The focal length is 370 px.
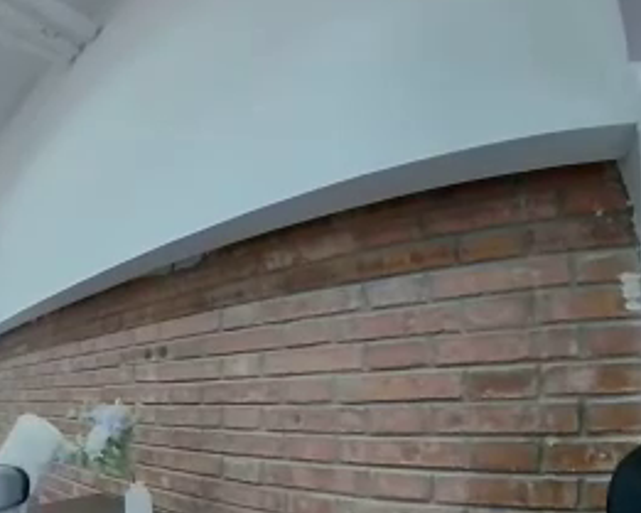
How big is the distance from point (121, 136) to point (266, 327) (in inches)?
31.91

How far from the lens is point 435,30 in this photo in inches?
25.32

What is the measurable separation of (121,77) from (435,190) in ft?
3.997

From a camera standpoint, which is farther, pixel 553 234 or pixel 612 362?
pixel 553 234

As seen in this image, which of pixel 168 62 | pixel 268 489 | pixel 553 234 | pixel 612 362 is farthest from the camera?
pixel 168 62

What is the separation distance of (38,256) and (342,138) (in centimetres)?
128.7

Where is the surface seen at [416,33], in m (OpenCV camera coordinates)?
(0.172, -0.414, 0.662)

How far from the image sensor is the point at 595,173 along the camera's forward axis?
22.53 inches

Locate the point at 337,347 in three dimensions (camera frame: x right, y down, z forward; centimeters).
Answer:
(3.4, 17.2, 69.5)

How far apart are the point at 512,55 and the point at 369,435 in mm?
685

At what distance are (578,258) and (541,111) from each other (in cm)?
23.3

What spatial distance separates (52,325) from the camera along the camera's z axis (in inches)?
52.19

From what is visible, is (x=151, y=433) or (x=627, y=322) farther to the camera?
(x=151, y=433)

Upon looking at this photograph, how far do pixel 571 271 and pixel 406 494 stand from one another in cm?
46.5

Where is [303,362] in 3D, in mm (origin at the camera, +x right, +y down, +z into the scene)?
(-34, 210, 720)

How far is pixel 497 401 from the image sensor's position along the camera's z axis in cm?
53.2

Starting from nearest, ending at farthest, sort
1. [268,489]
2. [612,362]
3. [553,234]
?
[612,362]
[553,234]
[268,489]

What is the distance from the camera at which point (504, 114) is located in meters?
0.538

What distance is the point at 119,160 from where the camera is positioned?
1.068 meters

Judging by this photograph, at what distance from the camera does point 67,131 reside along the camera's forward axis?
142.1 cm

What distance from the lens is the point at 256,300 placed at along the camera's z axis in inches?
32.42

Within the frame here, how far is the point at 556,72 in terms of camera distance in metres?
0.518

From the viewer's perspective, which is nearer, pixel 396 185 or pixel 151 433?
pixel 396 185
